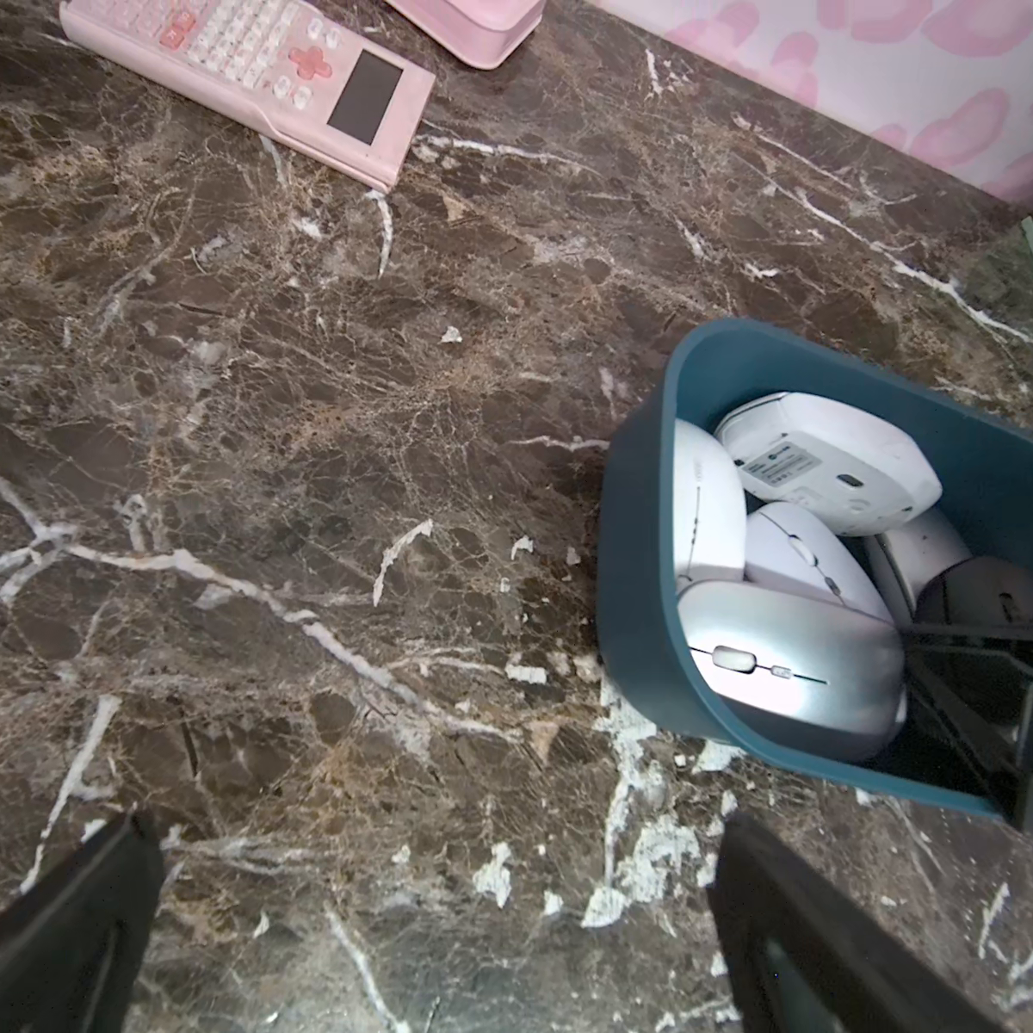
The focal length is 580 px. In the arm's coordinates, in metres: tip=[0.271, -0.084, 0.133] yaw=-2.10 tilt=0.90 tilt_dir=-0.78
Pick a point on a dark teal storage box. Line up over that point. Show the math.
Dark teal storage box: at (1028, 514)
Where the gripper would land: (332, 804)
Offset right in the picture ≈ 0.326 m
Offset up in the picture ≈ 0.116 m
Picture right, in the arm's axes = (cos(yaw), sin(yaw)) = (cos(-2.10), sin(-2.10)) = (-0.505, -0.863)
Picture up, in the arm's axes = (-sin(yaw), cos(yaw)) = (0.863, -0.505)
Move = offset right × picture right + offset up × picture up = 0.326 × (-0.505, -0.863) + 0.116 × (0.863, -0.505) = (-0.065, -0.340) m
Target = tip + move = (0.271, -0.084) + (-0.065, -0.340) = (0.206, -0.424) m
Length of the move = √((-0.065)² + (-0.340)²) = 0.346 m
Lined up before moving (within 0.02 m)? 0.346 ≥ 0.02, so no
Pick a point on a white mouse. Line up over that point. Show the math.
White mouse: at (798, 561)
Where the gripper would land: (332, 804)
Offset right in the picture ≈ 0.201 m
Offset up in the picture ≈ 0.091 m
Picture right, in the arm's axes = (cos(yaw), sin(yaw)) = (cos(-2.10), sin(-2.10)) = (-0.505, -0.863)
Picture up, in the arm's axes = (-sin(yaw), cos(yaw)) = (0.863, -0.505)
Move = offset right × picture right + offset up × picture up = 0.201 × (-0.505, -0.863) + 0.091 × (0.863, -0.505) = (-0.023, -0.219) m
Target = tip + move = (0.271, -0.084) + (-0.023, -0.219) = (0.248, -0.303) m
Length of the move = √((-0.023)² + (-0.219)²) = 0.220 m
Lined up before moving (within 0.02 m)? 0.220 ≥ 0.02, so no
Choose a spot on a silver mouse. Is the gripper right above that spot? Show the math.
Silver mouse: at (798, 658)
Where the gripper would land: (332, 804)
Offset right in the picture ≈ 0.166 m
Offset up in the picture ≈ 0.046 m
Picture right, in the arm's axes = (cos(yaw), sin(yaw)) = (cos(-2.10), sin(-2.10)) = (-0.505, -0.863)
Picture up, in the arm's axes = (-sin(yaw), cos(yaw)) = (0.863, -0.505)
Move = offset right × picture right + offset up × picture up = 0.166 × (-0.505, -0.863) + 0.046 × (0.863, -0.505) = (-0.044, -0.166) m
Target = tip + move = (0.271, -0.084) + (-0.044, -0.166) = (0.227, -0.250) m
Length of the move = √((-0.044)² + (-0.166)²) = 0.172 m
Lined up (within 0.02 m)? 0.172 ≥ 0.02, so no
